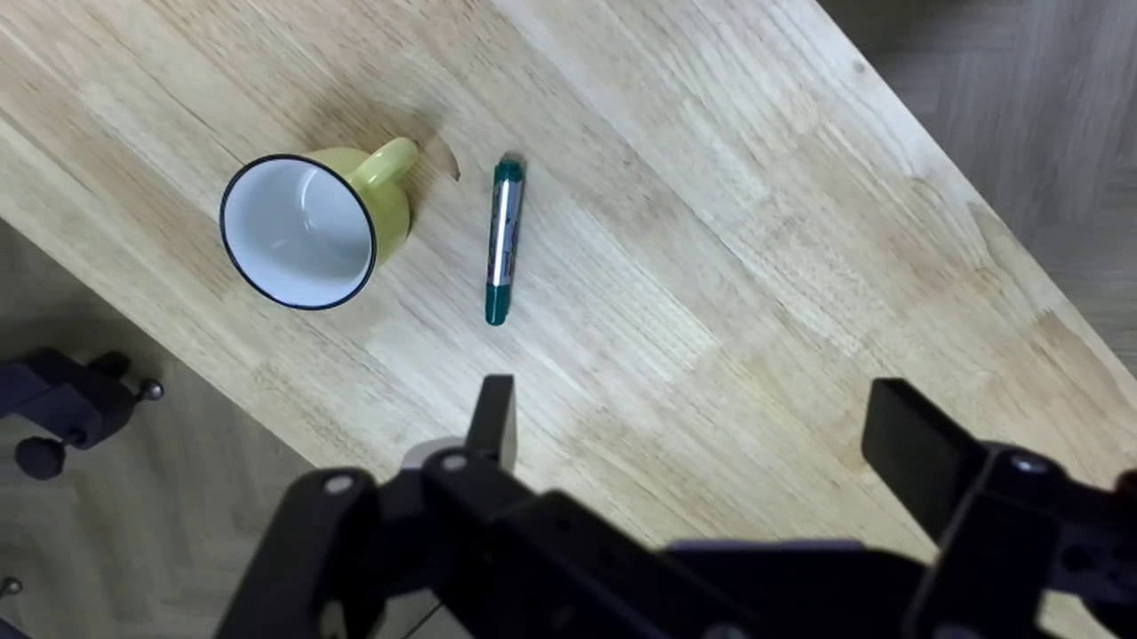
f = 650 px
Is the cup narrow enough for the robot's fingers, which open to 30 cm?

yep

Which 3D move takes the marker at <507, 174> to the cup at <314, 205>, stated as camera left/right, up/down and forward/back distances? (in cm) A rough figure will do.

left by 14 cm, down by 2 cm and forward by 3 cm

